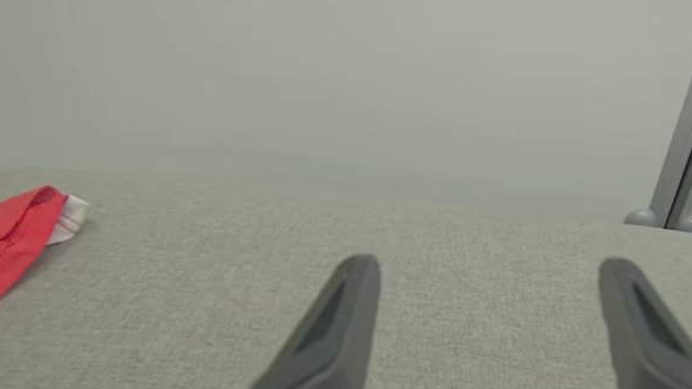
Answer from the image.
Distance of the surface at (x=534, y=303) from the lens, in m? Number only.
0.30
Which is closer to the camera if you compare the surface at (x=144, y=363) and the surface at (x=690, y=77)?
surface at (x=144, y=363)
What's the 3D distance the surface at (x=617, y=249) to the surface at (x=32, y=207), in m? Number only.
0.35
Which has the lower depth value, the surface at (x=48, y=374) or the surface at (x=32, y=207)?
surface at (x=48, y=374)
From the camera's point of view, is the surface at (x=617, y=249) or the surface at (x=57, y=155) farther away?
surface at (x=57, y=155)
